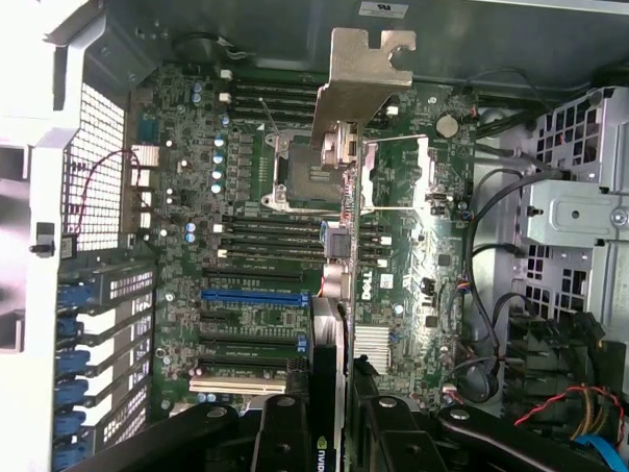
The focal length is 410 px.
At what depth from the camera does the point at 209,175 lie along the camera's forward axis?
37.1cm

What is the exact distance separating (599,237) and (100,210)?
373 millimetres

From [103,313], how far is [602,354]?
0.362 metres

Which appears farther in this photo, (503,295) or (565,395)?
(503,295)

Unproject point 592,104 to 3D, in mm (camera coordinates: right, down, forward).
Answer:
(220, -104, 326)

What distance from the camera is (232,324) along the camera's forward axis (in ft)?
1.227

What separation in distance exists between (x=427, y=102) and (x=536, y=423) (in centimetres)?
28.4

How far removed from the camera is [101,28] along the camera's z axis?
0.235 meters

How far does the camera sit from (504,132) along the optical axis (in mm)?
401

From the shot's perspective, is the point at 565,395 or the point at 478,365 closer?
the point at 565,395

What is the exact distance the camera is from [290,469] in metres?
0.075

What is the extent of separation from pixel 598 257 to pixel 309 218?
23.2cm

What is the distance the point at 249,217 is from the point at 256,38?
146mm

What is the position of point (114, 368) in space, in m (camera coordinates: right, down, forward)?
(-0.145, 0.096, 0.292)

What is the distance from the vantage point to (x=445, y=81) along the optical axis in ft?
1.238

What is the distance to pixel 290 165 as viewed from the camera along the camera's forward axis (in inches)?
14.67

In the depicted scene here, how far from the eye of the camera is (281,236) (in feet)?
1.224

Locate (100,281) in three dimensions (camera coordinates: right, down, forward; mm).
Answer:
(-139, 30, 262)

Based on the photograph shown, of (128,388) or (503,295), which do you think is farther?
(503,295)

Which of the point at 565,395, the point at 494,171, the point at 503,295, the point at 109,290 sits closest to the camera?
the point at 109,290

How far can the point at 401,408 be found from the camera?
4.02 inches

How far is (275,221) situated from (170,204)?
0.096 meters

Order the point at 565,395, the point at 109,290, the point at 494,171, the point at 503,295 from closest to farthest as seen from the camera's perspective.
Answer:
the point at 109,290, the point at 565,395, the point at 503,295, the point at 494,171
